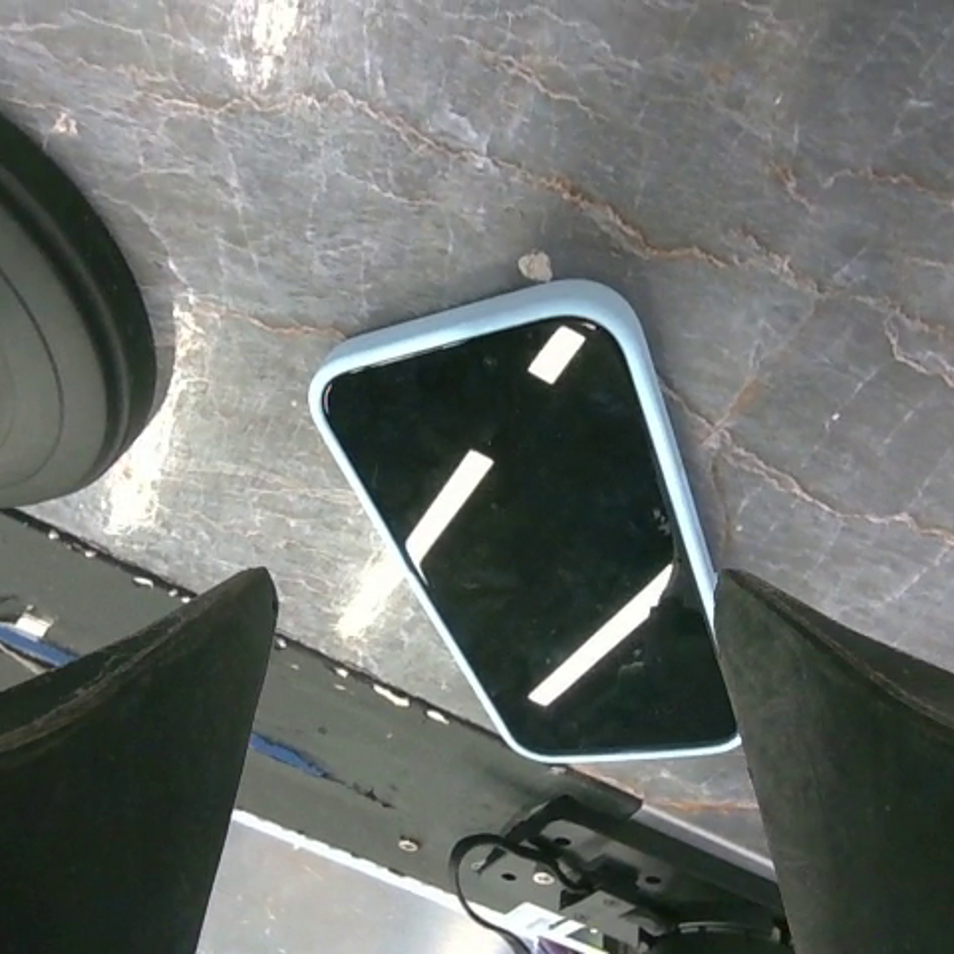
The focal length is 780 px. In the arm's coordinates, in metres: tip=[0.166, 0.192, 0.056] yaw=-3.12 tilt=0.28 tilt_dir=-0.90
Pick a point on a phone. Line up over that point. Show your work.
Phone: at (499, 436)
Going straight down, the gripper lands at: (521, 474)
Gap right in the picture: about -0.005 m
Gap up in the picture: about 0.010 m
Picture right, in the arm's axes = (cos(yaw), sin(yaw)) = (cos(-3.12), sin(-3.12)) = (-1.000, -0.022)
Picture up, in the arm's axes = (-sin(yaw), cos(yaw)) = (0.022, -1.000)
Move = gap right * picture right + gap up * picture up = -0.005 * (-1.000, -0.022) + 0.010 * (0.022, -1.000) = (0.005, -0.010) m
Goal = tip + move = (0.166, 0.192) + (0.005, -0.010) = (0.171, 0.182) m
Length of the move = sqrt(0.005^2 + (-0.010)^2) = 0.011 m
Lined up to begin with (within 0.02 m)? 0.011 < 0.02, so yes
